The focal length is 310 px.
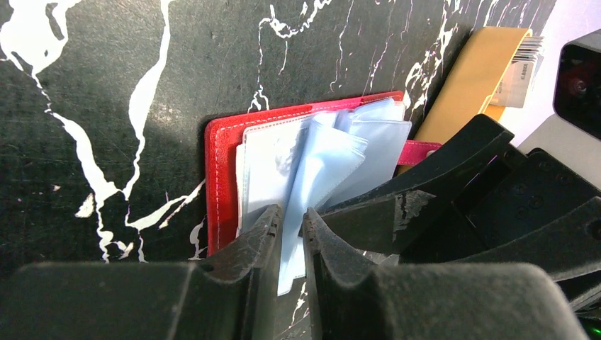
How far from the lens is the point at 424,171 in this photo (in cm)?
16.8

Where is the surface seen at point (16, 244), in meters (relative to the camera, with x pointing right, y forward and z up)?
(-0.074, 0.081, -0.019)

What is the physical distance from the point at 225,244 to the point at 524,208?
0.144 m

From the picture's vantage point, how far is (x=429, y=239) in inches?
7.29

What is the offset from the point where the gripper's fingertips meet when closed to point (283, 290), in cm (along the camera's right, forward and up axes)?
(-0.5, 3.5, -5.3)

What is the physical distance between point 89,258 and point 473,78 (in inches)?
11.26

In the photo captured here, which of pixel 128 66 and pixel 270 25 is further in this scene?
pixel 270 25

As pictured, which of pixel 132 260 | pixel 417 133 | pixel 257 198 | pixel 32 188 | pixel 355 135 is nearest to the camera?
pixel 32 188

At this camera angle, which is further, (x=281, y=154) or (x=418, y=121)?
(x=418, y=121)

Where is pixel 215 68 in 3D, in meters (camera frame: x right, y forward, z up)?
(-0.027, 0.104, 0.036)

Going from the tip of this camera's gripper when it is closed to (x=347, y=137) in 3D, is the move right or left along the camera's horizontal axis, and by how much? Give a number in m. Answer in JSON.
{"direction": "right", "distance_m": 0.031}

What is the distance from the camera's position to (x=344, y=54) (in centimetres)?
15.4

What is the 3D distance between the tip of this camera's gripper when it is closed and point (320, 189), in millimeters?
29

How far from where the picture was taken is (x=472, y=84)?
25.2cm

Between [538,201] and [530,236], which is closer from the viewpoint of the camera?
[530,236]

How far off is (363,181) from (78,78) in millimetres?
164

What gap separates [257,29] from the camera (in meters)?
0.110

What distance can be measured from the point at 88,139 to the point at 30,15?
0.101 feet

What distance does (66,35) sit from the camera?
0.235ft

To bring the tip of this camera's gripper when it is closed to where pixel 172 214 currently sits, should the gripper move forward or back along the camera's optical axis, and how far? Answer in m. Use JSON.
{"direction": "back", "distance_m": 0.035}

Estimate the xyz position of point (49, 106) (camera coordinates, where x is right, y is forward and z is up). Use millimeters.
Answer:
(-61, 74, 16)

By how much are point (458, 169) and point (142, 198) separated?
0.150m

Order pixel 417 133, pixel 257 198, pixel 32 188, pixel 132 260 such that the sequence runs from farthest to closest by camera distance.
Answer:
pixel 417 133 → pixel 257 198 → pixel 132 260 → pixel 32 188

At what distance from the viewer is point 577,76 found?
0.137 meters

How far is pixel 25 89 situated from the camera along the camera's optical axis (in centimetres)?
7.0

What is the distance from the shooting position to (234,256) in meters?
0.082
